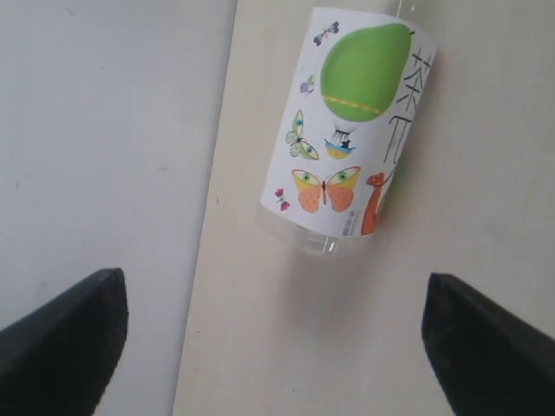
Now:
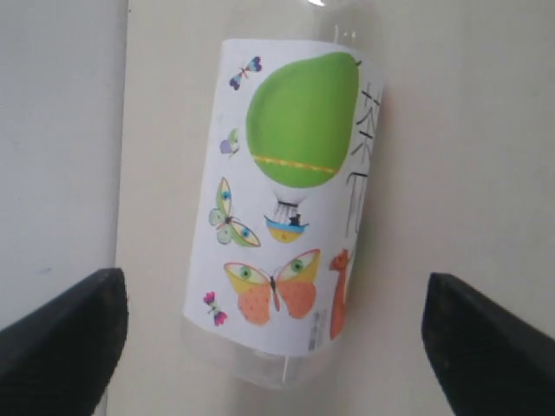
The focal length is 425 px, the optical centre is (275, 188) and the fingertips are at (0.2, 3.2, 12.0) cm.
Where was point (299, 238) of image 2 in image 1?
[347, 157]
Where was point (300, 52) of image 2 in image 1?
[368, 21]
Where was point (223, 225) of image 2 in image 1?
[295, 143]
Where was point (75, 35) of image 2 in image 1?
out of view
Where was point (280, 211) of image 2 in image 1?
[336, 136]
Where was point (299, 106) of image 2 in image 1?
[361, 61]
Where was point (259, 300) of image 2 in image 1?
[313, 196]
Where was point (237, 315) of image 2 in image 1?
[296, 204]
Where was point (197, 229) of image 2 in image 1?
[276, 144]
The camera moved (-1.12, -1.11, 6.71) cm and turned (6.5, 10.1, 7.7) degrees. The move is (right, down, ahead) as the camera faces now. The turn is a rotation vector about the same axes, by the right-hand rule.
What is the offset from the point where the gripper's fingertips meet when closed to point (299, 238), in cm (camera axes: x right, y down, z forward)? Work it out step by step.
Match in image 1: (347, 157)
Lens distortion: small
With the camera's turn undone = (347, 157) rotated by (-6.5, -10.1, -7.7) degrees = (270, 201)
Disparity in y = 201 - 238 = -37 px
Pixels from centre = 201 - 188 = 13 px
Depth = (focal length * move down - pixels from centre * move ahead) / disparity = (425 * (-1.11) - 13 * 6.71) / (-37) = (-471.75 - 87.23) / (-37) = -558.98 / (-37) = 15.1 cm
Right of the camera = (x - centre x) * depth / focal length = (299 - 275) * 15.1 / 425 = 0.9 cm
Down from the camera = (y - centre y) * depth / focal length = (238 - 188) * 15.1 / 425 = 1.8 cm
Offset = (right, down, depth) - fingertips = (0.9, 1.8, 15.1) - (0.2, 3.2, 12.0) = (0.7, -1.4, 3.1) cm
Would the fingertips close on that exact spot? no
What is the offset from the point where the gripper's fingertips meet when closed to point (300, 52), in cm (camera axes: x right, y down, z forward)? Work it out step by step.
Match in image 1: (368, 21)
Lens distortion: small
With the camera's turn undone = (368, 21) rotated by (-6.5, -10.1, -7.7) degrees = (271, 72)
Disparity in x = 271 - 300 = -29 px
Pixels from centre = 271 - 275 = -4 px
Depth = (focal length * move right - pixels from centre * move ahead) / disparity = (425 * (-1.12) - (-4) * 6.71) / (-29) = (-476 - (-26.84)) / (-29) = -449.16 / (-29) = 15.5 cm
Right of the camera = (x - centre x) * depth / focal length = (300 - 275) * 15.5 / 425 = 0.9 cm
Down from the camera = (y - centre y) * depth / focal length = (52 - 188) * 15.5 / 425 = -5.0 cm
Offset = (right, down, depth) - fingertips = (0.9, -5.0, 15.5) - (0.2, 3.2, 12.0) = (0.7, -8.2, 3.5) cm
Would the fingertips close on that exact spot? no
